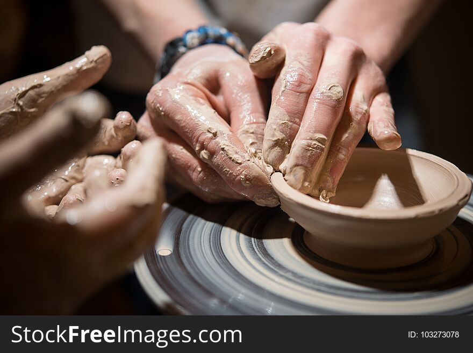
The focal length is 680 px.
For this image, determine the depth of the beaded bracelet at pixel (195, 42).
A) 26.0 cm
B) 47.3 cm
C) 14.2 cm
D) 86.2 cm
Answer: B
